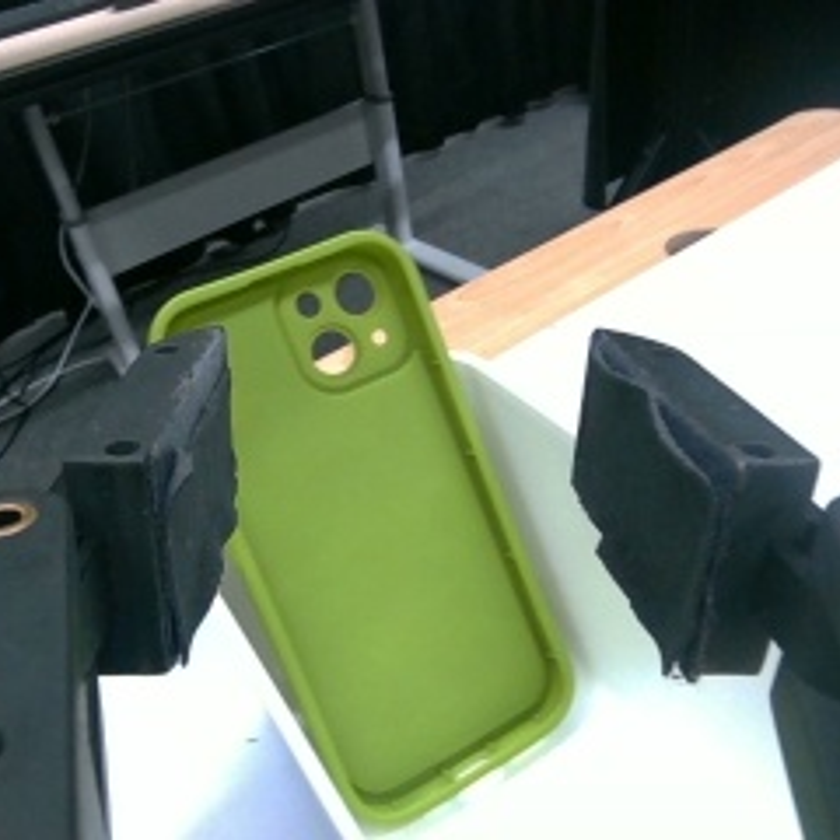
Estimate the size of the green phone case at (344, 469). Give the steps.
True span ≈ 15.3 cm
Opposite edges: (266, 269), (468, 783)
Span in the image = √((468 - 266)² + (783 - 269)²) = 552 px
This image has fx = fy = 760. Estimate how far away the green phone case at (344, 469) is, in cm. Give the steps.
Distance = focal length × true span / span in the image = 760 × 15.3 / 552 = 21.1 cm
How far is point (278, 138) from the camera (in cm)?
174.1
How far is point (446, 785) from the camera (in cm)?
21.1
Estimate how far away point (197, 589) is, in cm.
9.2
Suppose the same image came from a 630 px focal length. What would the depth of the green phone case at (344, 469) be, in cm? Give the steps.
Distance = focal length × true span / span in the image = 630 × 15.3 / 552 = 17.5 cm
